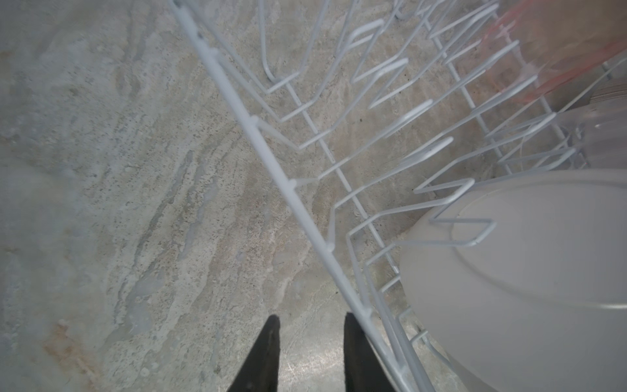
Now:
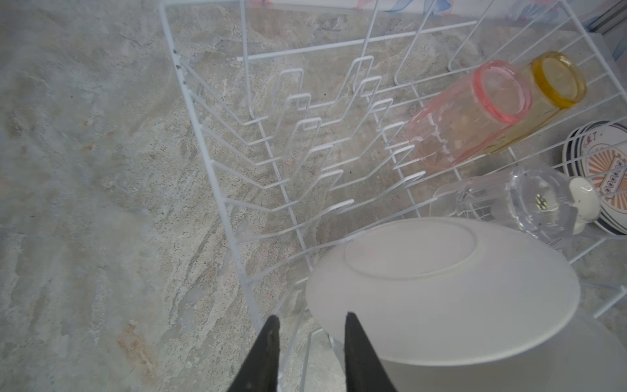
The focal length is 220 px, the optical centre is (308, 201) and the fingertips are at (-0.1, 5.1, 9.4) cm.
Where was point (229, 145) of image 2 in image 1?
[186, 77]
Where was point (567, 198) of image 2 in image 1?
out of view
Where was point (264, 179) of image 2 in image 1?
[239, 128]
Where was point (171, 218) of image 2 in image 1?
[108, 182]
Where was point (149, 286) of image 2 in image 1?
[83, 275]
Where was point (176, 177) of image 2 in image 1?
[112, 123]
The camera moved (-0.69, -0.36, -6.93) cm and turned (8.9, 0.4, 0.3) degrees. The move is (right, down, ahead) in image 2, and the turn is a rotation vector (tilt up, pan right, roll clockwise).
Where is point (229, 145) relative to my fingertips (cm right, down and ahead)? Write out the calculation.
In image 1: (186, 77)
Lens distortion: small
Corrected for the turn = (186, 77) rotated by (-8.9, -0.4, -0.3) degrees = (192, 119)
Disparity in x = 192 - 229 = -37 px
Pixels from centre = 192 - 308 = -116 px
Depth = (focal length · move right - pixels from centre · move ahead) / disparity = (220 · (-0.69) - (-116) · (-6.93)) / (-37) = (-151.8 - 803.88) / (-37) = -955.68 / (-37) = 25.8 cm
Right of the camera ≈ -9.3 cm
Down from the camera ≈ -6.2 cm
From the fingertips = (right, down, depth) - fingertips = (-9.3, -6.2, 25.8) - (-0.1, 5.1, 9.4) = (-9.2, -11.3, 16.4) cm
Between the fingers? no
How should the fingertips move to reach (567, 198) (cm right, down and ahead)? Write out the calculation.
In image 1: out of view, so can't triangulate
Estimated depth ≈ 19.9 cm
Right of the camera = (x - centre x) · depth / focal length = (567 - 308) · 19.9 / 220 = 23.4 cm
Down from the camera = (y - centre y) · depth / focal length = (198 - 201) · 19.9 / 220 = -0.3 cm
From the fingertips = (right, down, depth) - fingertips = (23.4, -0.3, 19.9) - (-0.1, 5.1, 9.4) = (23.5, -5.4, 10.5) cm
Between the fingers? no
